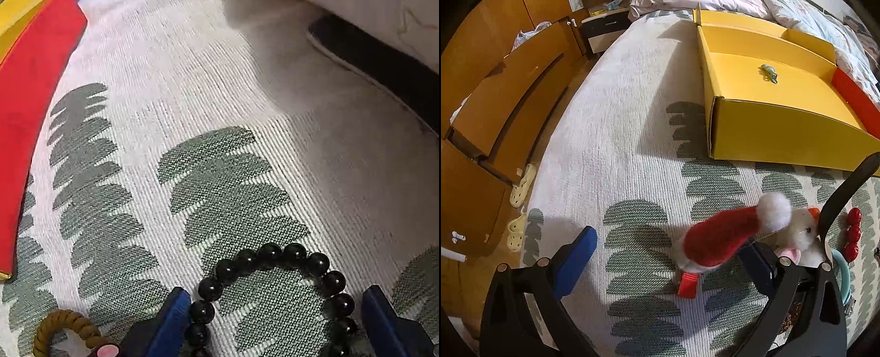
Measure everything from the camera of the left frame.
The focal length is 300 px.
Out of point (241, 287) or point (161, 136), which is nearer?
point (241, 287)

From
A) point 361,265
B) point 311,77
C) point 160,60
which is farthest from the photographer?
point 160,60

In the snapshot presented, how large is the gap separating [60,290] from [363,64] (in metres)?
0.201

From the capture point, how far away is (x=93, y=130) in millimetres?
166

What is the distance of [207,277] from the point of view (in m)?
0.116

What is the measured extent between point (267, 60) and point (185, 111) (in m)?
0.055

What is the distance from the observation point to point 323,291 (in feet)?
0.342

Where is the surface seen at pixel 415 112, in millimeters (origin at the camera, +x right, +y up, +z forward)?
(98, 37, 130)

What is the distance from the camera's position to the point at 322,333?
0.096 m

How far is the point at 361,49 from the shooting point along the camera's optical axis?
15.1cm

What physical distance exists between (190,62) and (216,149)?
7.1cm

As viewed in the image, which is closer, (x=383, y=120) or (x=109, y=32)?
(x=383, y=120)

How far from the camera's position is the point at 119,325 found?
0.119 metres

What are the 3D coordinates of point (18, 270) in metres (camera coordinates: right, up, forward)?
(-0.122, -0.048, 0.146)

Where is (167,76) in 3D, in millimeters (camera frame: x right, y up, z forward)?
(-34, 62, 178)

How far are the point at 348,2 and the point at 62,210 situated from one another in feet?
0.586

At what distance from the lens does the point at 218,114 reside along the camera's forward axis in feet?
0.503

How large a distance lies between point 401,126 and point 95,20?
0.282 m

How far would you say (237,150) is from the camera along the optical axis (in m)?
0.138

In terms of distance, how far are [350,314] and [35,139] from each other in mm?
210

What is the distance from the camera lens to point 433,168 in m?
0.116

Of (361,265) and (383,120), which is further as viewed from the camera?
(383,120)

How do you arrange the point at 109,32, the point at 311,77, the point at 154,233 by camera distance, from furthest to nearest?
1. the point at 109,32
2. the point at 311,77
3. the point at 154,233
